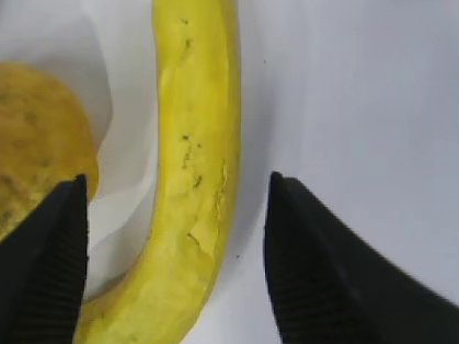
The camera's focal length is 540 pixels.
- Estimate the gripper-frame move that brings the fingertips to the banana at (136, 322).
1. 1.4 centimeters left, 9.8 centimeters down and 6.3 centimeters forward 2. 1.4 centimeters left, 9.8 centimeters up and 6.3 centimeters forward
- 1.
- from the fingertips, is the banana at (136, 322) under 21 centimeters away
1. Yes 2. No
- 1.
